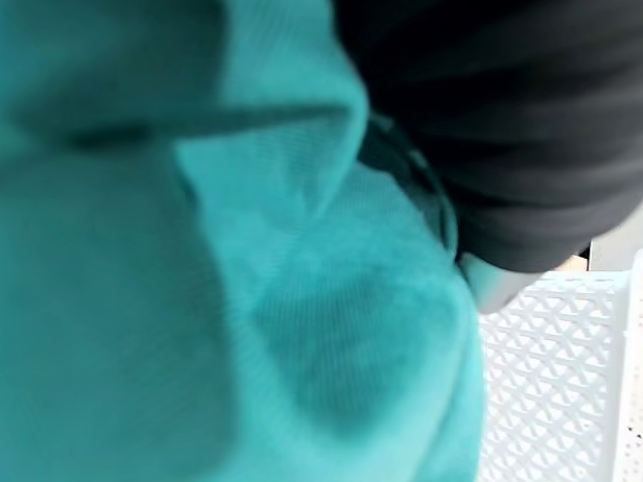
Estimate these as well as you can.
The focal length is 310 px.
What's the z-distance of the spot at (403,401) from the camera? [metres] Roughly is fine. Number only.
0.06
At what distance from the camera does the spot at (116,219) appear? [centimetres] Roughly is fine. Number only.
5
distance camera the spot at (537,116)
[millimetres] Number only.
63
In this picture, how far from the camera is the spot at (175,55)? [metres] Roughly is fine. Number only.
0.05
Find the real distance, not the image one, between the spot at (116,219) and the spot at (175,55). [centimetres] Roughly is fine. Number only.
3
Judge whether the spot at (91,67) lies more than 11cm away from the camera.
No.
